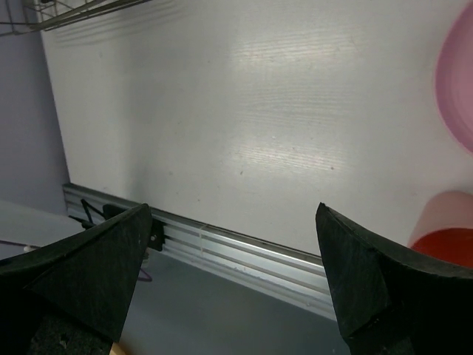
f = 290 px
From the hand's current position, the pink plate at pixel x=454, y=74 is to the right.
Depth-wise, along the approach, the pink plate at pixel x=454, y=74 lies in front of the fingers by 18.4 centimetres.
